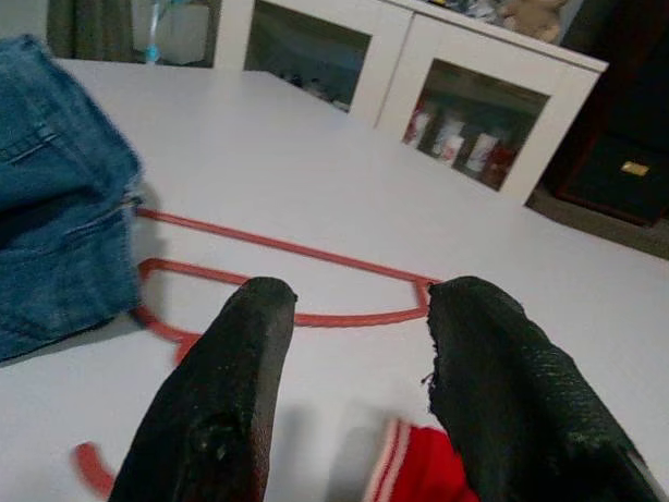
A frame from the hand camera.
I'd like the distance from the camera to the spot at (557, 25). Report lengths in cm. about 105.1 cm
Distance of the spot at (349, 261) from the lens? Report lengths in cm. about 31.5 cm
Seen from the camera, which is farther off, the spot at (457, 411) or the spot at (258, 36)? the spot at (258, 36)
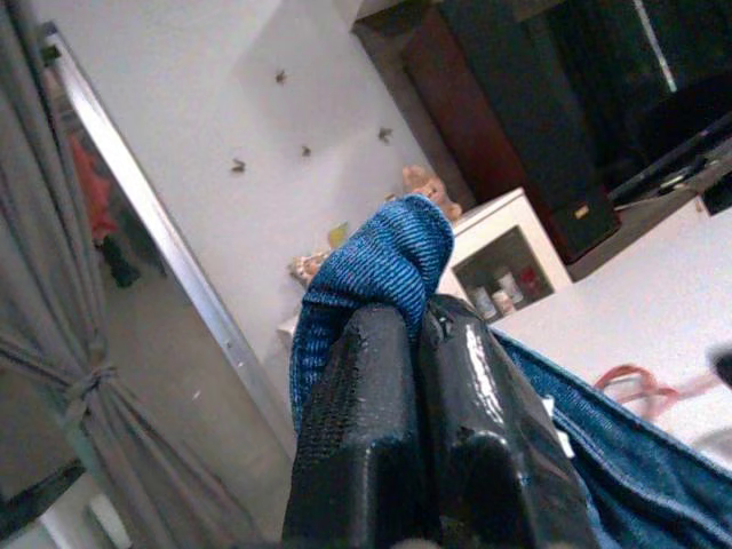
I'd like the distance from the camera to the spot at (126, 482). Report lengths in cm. about 113.9 cm
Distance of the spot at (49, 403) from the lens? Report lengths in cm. about 126.0 cm
